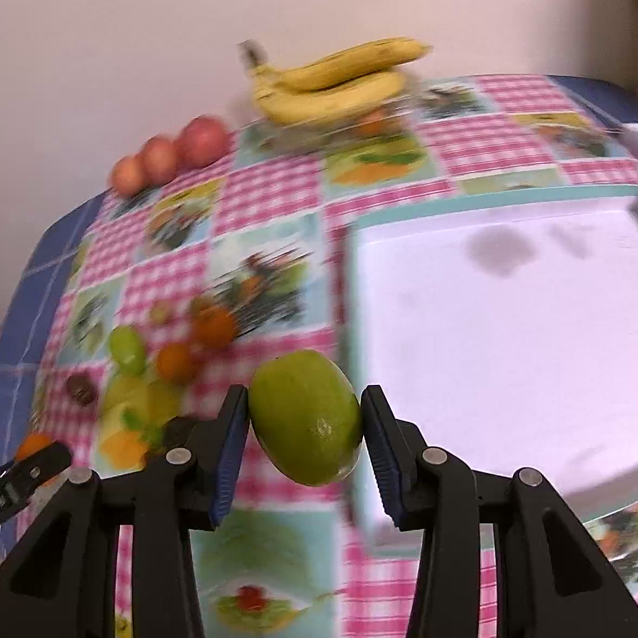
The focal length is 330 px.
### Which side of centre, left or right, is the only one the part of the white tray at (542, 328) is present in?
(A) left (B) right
(B) right

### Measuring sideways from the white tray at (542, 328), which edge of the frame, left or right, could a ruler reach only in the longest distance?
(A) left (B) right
(A) left

